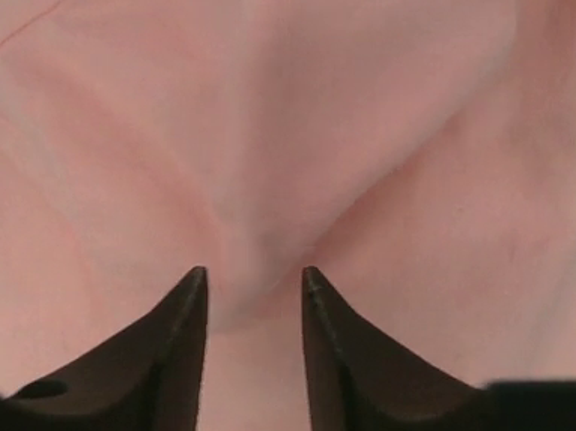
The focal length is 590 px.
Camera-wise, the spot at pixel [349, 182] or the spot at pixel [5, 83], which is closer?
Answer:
The spot at pixel [349, 182].
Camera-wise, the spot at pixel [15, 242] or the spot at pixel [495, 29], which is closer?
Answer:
The spot at pixel [495, 29].
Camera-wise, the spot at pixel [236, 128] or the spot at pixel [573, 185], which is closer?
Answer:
The spot at pixel [236, 128].
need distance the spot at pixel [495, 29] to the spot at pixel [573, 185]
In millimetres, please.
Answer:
68 millimeters.
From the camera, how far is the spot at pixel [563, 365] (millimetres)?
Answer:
219 millimeters.
